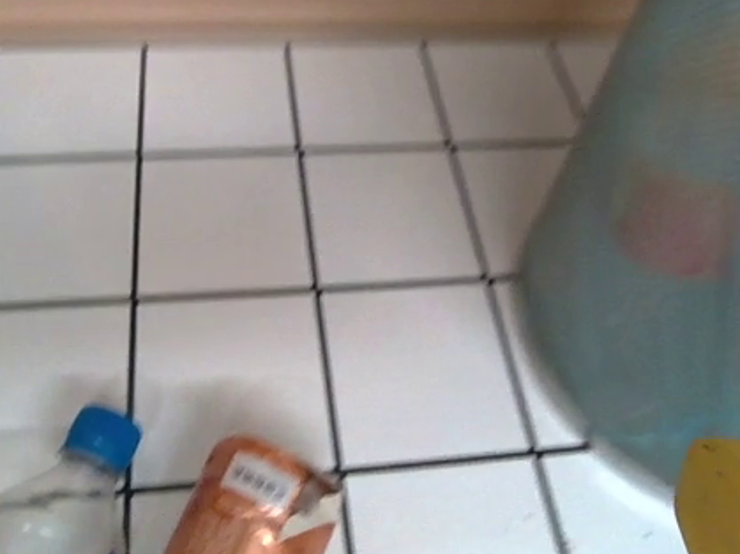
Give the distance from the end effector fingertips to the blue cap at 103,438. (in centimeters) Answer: I'd put it at 23.3 cm.
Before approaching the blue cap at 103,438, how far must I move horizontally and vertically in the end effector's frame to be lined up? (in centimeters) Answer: Go 9.6 cm to the left and 14.5 cm down.
